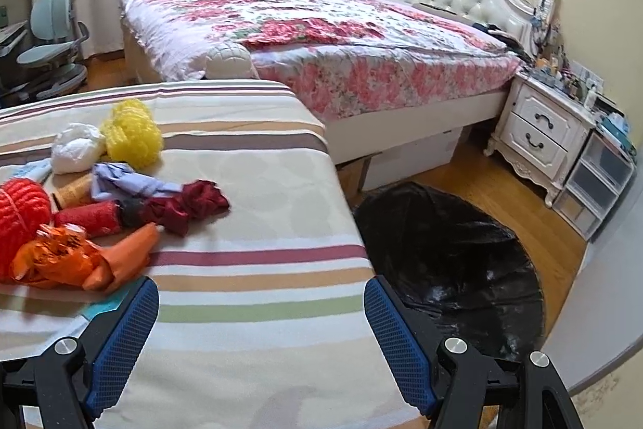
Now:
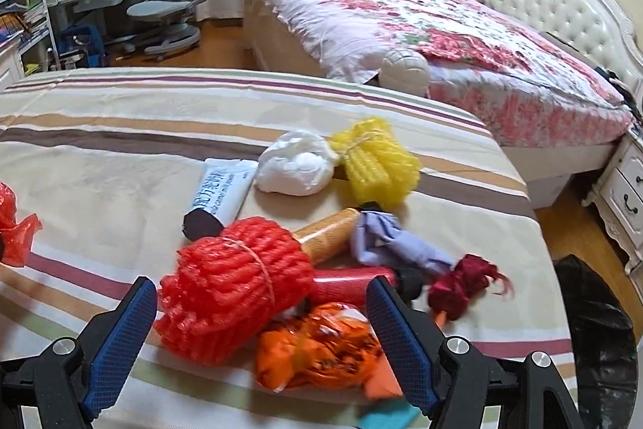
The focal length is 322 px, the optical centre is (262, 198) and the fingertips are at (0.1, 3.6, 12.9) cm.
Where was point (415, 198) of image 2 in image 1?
[171, 153]
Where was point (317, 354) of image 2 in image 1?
[37, 250]
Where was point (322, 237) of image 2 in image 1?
[74, 190]
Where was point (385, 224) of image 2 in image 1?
[113, 169]
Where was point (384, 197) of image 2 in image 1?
[131, 155]
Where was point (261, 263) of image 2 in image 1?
[10, 200]
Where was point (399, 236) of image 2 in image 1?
[124, 176]
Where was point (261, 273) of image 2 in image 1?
[10, 206]
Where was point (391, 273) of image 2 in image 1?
[115, 203]
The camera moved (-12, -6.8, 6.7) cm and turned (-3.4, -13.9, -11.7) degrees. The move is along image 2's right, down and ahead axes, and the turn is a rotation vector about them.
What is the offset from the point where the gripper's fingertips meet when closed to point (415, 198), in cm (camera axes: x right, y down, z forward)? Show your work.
In image 1: (171, 153)
Lens distortion: too large to triangulate
Depth ≈ 23.5 cm
Right of the camera ≈ 12.1 cm
Down from the camera ≈ 0.0 cm
Offset = (right, down, depth) - fingertips = (12.1, 0.0, 23.5) - (0.1, 3.6, 12.9) = (12.0, -3.6, 10.6) cm
Would the fingertips close on that exact spot? no
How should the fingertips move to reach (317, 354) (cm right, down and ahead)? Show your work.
In image 1: (37, 250)
Lens distortion: too large to triangulate
Depth ≈ 12.2 cm
Right of the camera ≈ 2.3 cm
Down from the camera ≈ 6.5 cm
Offset = (right, down, depth) - fingertips = (2.3, 6.5, 12.2) - (0.1, 3.6, 12.9) = (2.2, 2.9, -0.7) cm
Would the fingertips close on that exact spot? no
